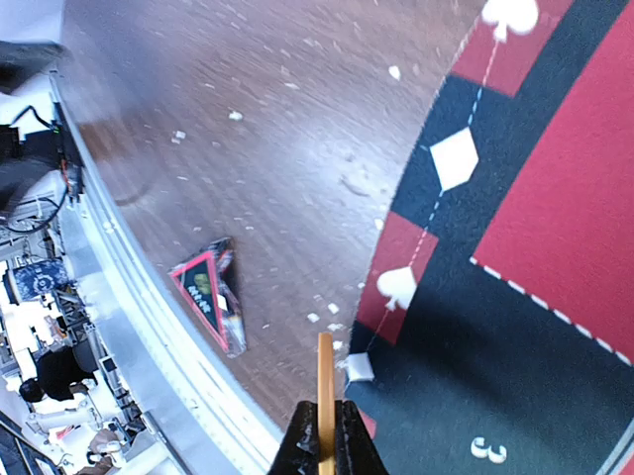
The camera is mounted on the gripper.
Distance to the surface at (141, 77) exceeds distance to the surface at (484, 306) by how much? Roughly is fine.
From the viewpoint, the surface at (141, 77) is farther than the surface at (484, 306) by approximately 0.10 m.
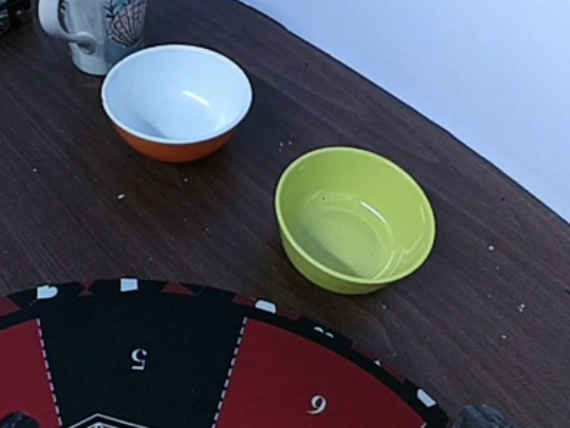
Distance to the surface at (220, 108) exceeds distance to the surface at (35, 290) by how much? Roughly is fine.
From the viewpoint, the surface at (220, 108) is farther than the surface at (35, 290) by approximately 0.10 m.
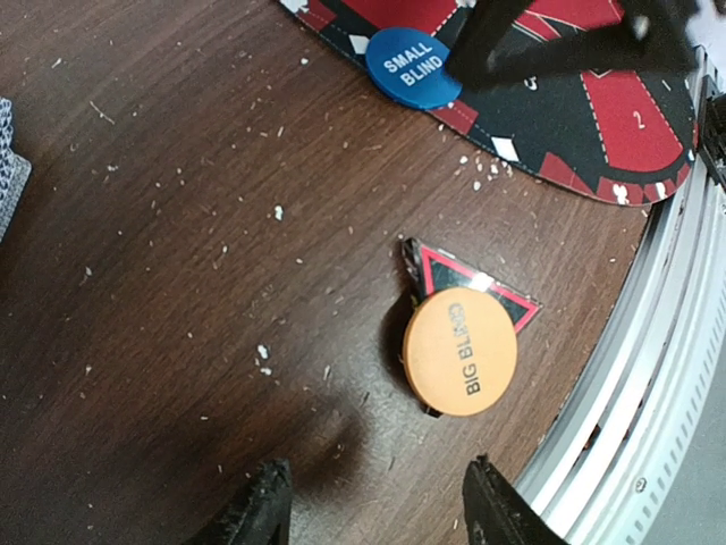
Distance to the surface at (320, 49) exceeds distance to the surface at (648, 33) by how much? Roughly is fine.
From the viewpoint, the surface at (320, 49) is farther than the surface at (648, 33) by approximately 0.08 m.
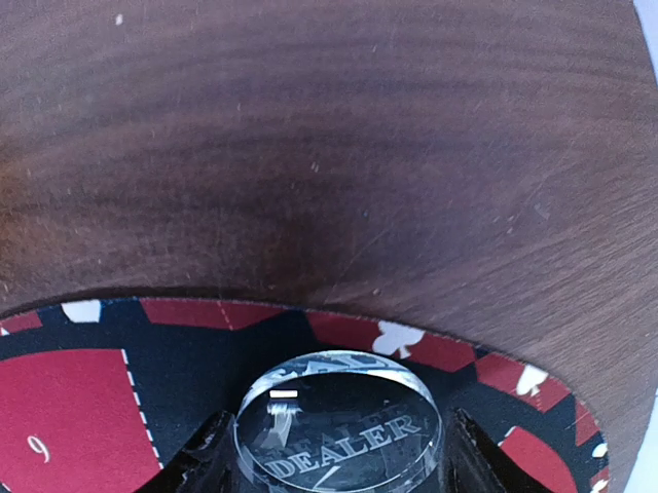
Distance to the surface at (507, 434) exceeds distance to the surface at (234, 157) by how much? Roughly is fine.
From the viewpoint, the surface at (507, 434) is farther than the surface at (234, 157) by approximately 0.02 m.
